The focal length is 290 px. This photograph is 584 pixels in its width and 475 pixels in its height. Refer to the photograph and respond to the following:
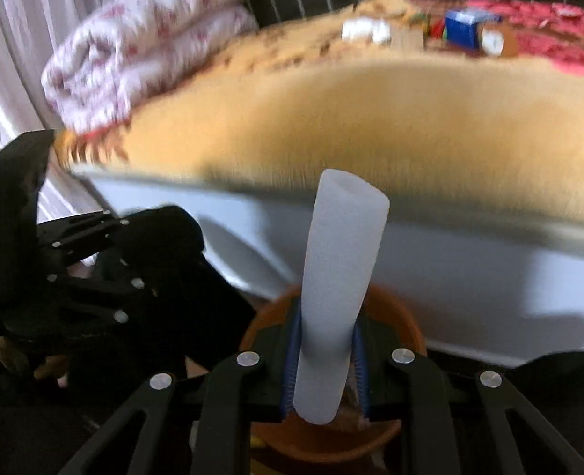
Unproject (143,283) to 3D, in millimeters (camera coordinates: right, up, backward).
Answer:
(-93, -28, -160)

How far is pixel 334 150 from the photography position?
0.619 feet

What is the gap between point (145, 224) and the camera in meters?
0.20

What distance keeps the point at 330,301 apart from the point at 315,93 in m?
0.20

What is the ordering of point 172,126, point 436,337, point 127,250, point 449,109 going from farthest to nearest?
point 436,337 > point 172,126 > point 127,250 > point 449,109

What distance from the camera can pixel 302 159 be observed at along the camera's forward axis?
20.5 centimetres

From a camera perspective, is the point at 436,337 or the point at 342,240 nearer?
the point at 342,240

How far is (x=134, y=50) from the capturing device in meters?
0.45

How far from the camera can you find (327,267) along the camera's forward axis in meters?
0.09

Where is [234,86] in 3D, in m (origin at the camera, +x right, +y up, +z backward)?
(-0.080, 0.193, -0.333)

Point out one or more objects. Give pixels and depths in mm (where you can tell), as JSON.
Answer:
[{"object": "orange bin", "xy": [399, 321]}, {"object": "white tube", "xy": [340, 279], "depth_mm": 94}, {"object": "bed", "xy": [371, 120], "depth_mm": 177}]

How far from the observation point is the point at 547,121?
4.59 inches

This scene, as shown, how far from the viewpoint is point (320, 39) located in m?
0.43

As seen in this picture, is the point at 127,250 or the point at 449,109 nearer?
the point at 449,109

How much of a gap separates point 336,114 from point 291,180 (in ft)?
0.20

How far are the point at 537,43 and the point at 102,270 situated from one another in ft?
1.95

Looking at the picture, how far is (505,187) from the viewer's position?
0.427ft

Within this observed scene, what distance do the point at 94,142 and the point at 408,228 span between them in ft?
1.91
